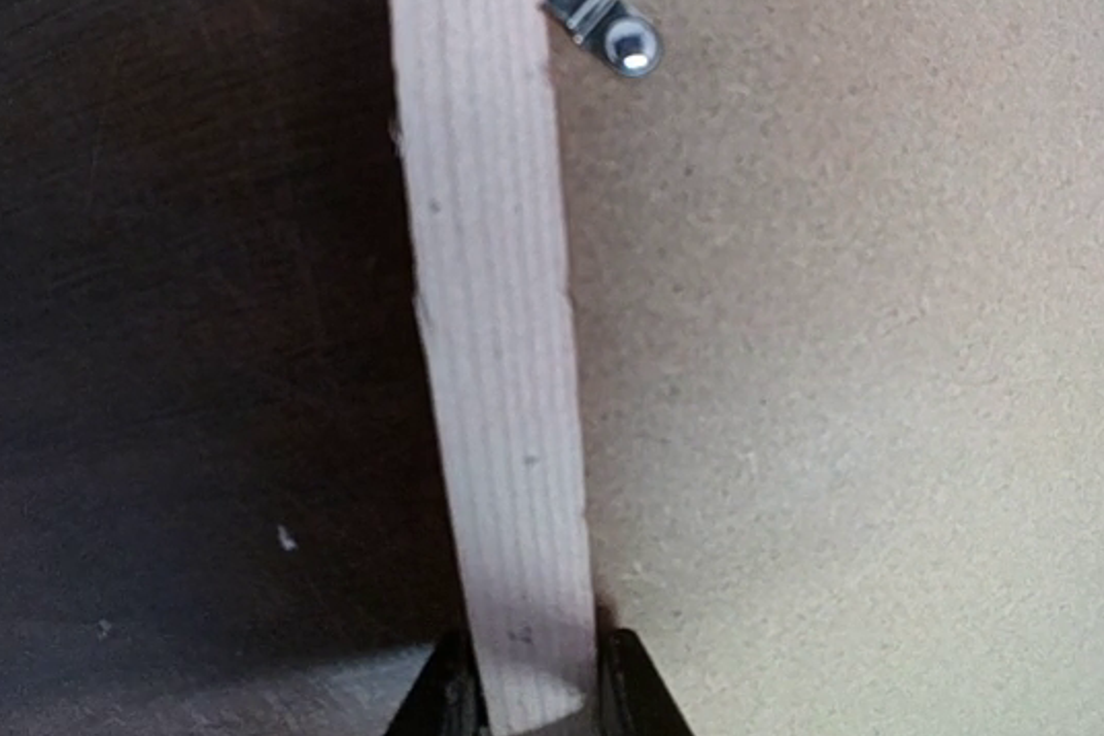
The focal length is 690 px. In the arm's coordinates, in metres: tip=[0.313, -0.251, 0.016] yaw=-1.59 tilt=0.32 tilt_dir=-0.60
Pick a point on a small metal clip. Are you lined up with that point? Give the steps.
Small metal clip: pixel (581, 1)
Going straight down, the gripper lands at: (545, 663)
Error right in the image ≈ 0.003 m
Error up in the image ≈ 0.091 m
Image right, in the arm's axes = (cos(yaw), sin(yaw)) = (cos(-1.59), sin(-1.59)) = (-0.019, -1.000)
Image up, in the arm's axes = (-sin(yaw), cos(yaw)) = (1.000, -0.019)
Move = error right * image right + error up * image up = 0.003 * (-0.019, -1.000) + 0.091 * (1.000, -0.019) = (0.091, -0.005) m
New position = tip + move = (0.313, -0.251) + (0.091, -0.005) = (0.404, -0.256) m
Length of the move = sqrt(0.091^2 + (-0.005)^2) = 0.091 m
Lined up (within 0.02 m)? 0.091 >= 0.02, so no
